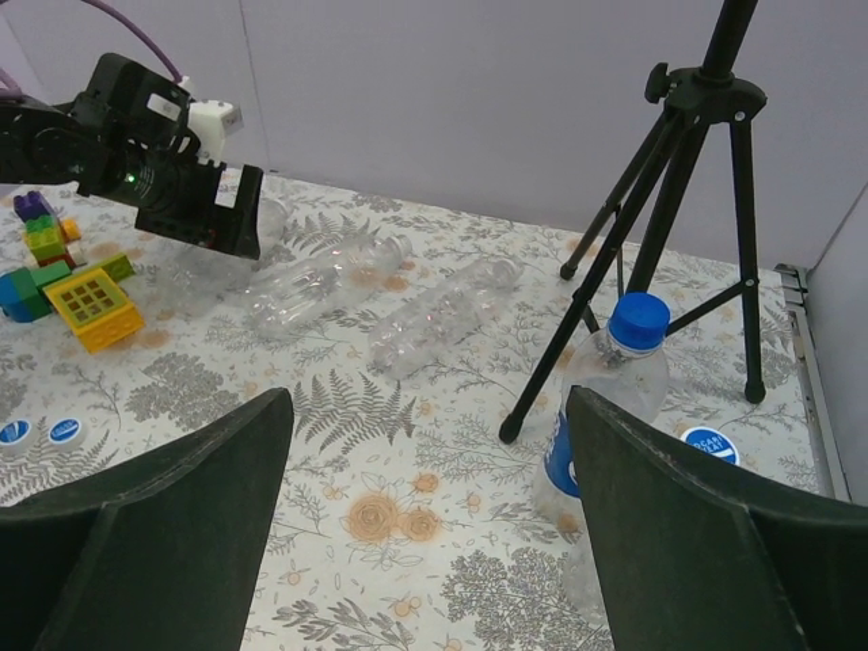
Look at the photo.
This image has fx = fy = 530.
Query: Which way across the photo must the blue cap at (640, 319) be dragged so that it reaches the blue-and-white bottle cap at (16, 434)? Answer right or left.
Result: left
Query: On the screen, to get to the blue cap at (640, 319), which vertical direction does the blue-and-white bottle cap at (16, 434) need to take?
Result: up
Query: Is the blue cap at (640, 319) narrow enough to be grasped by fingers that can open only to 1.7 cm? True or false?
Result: false
